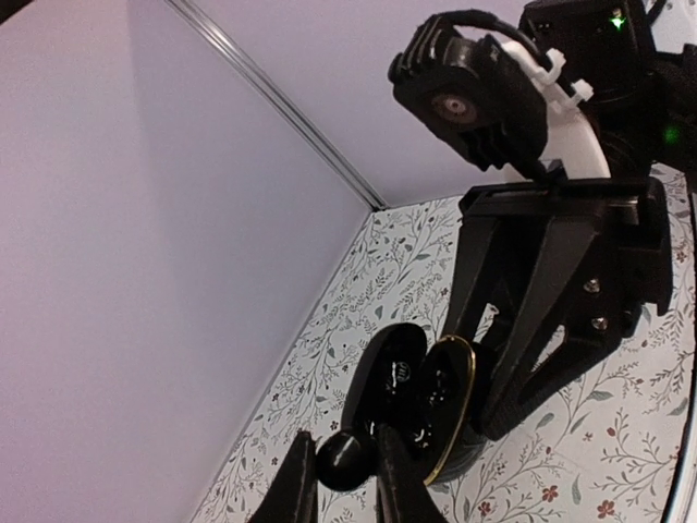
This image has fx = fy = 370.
Tell me the distance from the camera to the tiny black earbud at column 346, row 461.
8.3 cm
Which lies at the greater depth: the charging case at column 419, row 404 or the surface at column 119, row 503?
The surface at column 119, row 503
What is the Euclidean distance between the charging case at column 419, row 404 and the tiny black earbud at column 346, row 461?
4.2 cm
Taking 20 cm as the threshold, is the surface at column 34, row 307 beyond it from the camera? Yes or no?
Yes
The surface at column 590, row 189 is how far from the camera?
12.4 cm
Can you tell if the surface at column 254, row 137 is closer to the camera than the surface at column 248, row 434? Yes or no?
No
Distance, the surface at column 119, row 503 to the surface at column 248, row 434?
32.3 cm
